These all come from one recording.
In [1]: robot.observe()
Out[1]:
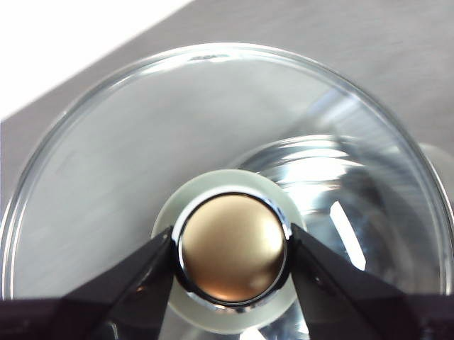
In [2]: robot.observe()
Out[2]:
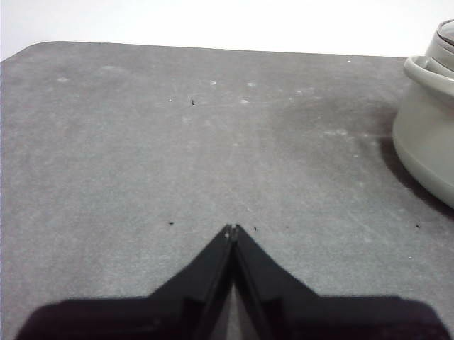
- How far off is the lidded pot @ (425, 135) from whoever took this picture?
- 30.1 cm
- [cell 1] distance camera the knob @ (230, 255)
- 10.7 cm
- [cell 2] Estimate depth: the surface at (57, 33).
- 68.1 cm
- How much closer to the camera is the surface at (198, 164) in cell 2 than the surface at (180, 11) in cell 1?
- 22.1 cm
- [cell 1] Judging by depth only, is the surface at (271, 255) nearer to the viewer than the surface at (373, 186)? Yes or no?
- yes
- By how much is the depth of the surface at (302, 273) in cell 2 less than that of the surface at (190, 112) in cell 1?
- 23.9 cm
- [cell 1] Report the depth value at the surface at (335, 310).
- 8.3 cm
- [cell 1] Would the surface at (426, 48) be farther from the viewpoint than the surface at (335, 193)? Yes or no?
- yes
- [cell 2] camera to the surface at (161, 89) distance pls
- 50.4 cm
